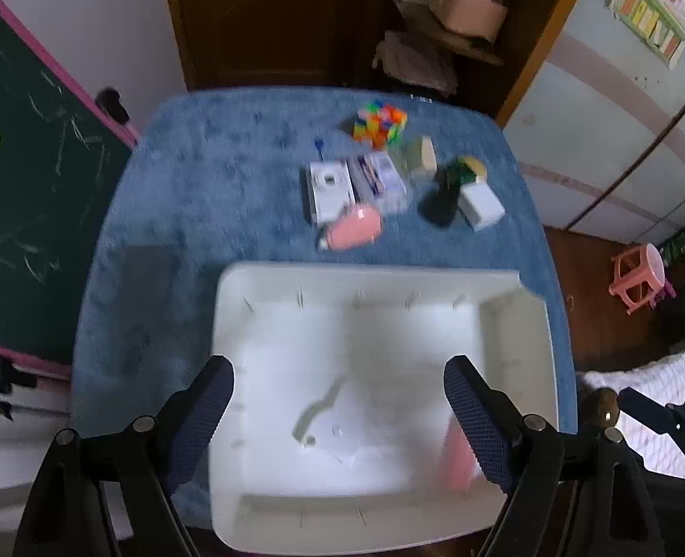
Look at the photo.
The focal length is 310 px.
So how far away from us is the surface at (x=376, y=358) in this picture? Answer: Roughly 31.3cm
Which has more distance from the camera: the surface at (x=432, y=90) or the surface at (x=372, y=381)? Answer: The surface at (x=432, y=90)
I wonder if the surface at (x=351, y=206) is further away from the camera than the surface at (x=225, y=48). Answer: Nope
